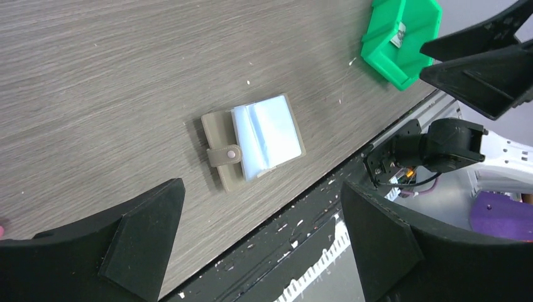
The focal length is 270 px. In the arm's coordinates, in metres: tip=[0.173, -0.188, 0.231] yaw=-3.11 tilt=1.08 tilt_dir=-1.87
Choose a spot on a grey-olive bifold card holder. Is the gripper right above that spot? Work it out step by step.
Grey-olive bifold card holder: pixel (252, 131)
Where the gripper would land: (172, 184)
Gap right in the image ≈ 0.102 m
Gap up in the image ≈ 0.073 m
Image right, in the arm's axes = (cos(yaw), sin(yaw)) = (cos(-3.11), sin(-3.11)) = (-1.000, -0.032)
Image up, in the arm's axes = (-sin(yaw), cos(yaw)) = (0.032, -1.000)
Move = gap right × image right + gap up × image up = 0.102 × (-1.000, -0.032) + 0.073 × (0.032, -1.000) = (-0.100, -0.076) m
Target = tip + move = (0.173, -0.188) + (-0.100, -0.076) = (0.073, -0.264) m
Distance to move = √((-0.100)² + (-0.076)²) = 0.126 m
Lined up (within 0.02 m)? 0.126 ≥ 0.02, so no
